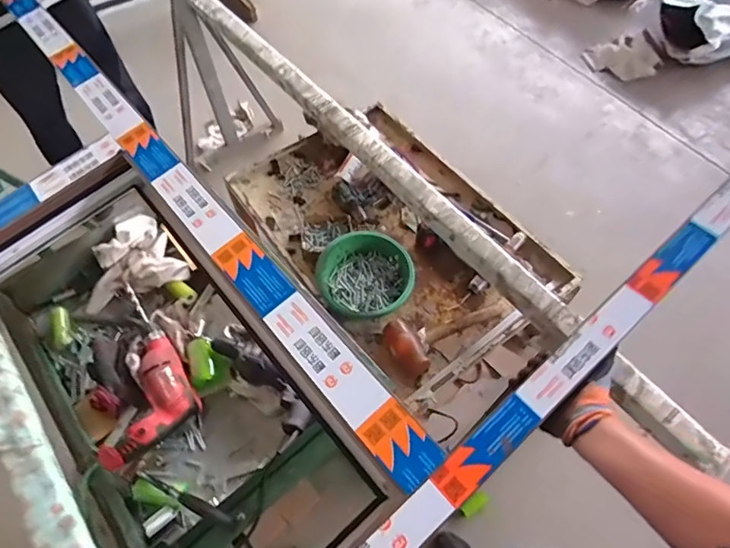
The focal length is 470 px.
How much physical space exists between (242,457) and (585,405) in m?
0.621

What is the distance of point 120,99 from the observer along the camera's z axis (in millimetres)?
986

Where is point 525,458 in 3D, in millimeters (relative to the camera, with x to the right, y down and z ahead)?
(475, 545, 1383)

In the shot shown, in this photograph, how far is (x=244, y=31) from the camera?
135.3 cm

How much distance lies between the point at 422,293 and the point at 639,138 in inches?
76.39

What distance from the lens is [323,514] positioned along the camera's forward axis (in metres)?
1.285

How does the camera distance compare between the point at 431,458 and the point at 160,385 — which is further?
the point at 160,385

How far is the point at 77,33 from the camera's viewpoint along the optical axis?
1.556 metres

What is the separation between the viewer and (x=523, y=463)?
4.551 ft

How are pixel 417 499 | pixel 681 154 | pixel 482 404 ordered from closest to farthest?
pixel 417 499 < pixel 482 404 < pixel 681 154

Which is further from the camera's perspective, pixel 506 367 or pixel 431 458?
pixel 506 367

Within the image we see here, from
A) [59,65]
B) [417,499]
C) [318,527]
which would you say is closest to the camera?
[417,499]

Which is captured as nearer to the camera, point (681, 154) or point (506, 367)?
point (506, 367)

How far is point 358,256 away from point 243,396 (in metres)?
0.444

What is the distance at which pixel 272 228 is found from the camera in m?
1.263

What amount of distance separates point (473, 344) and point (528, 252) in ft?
0.956

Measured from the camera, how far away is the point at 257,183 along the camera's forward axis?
4.510 ft

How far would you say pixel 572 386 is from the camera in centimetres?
59.9

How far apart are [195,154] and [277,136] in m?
0.406

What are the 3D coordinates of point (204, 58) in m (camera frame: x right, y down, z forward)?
(-0.650, -0.871, 1.891)

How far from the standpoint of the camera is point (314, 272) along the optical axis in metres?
1.175

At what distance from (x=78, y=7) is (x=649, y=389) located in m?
1.928

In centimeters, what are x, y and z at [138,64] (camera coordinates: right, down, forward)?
(-112.8, -104.1, 232.7)
